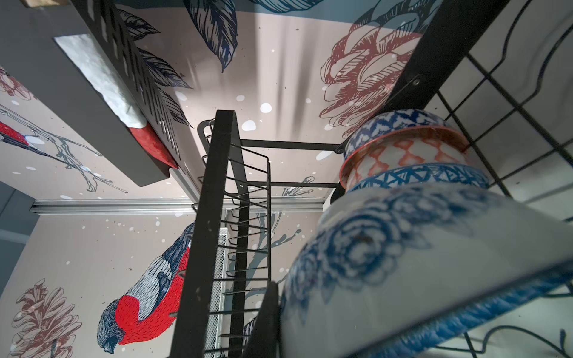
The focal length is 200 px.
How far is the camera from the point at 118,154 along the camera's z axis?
0.703 ft

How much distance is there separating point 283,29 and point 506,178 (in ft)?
0.942

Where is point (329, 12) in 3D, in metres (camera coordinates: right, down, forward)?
(0.058, -0.201, 0.264)

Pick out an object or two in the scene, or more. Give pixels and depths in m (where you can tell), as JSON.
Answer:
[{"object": "floral bowl", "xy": [403, 263]}, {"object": "salmon bowl", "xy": [406, 155], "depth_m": 0.156}]

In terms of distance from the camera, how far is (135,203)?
676 mm

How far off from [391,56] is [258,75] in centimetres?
21.1

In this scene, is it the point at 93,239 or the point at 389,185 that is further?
the point at 93,239

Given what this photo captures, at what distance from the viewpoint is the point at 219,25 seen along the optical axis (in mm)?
274

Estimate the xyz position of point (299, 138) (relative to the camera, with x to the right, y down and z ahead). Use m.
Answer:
(0.033, -0.082, 0.470)

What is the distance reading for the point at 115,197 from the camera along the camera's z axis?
2.157ft

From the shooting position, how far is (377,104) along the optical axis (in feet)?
1.259

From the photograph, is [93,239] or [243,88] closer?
[243,88]

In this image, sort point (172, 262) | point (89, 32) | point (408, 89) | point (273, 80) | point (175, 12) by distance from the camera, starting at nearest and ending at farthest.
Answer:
point (89, 32) → point (408, 89) → point (175, 12) → point (273, 80) → point (172, 262)

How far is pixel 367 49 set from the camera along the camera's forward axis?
0.301 m

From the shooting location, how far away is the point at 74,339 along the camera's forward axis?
1.751ft

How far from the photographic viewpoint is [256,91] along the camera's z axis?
14.25 inches

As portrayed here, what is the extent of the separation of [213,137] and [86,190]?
0.707 metres

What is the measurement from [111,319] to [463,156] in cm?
84.0
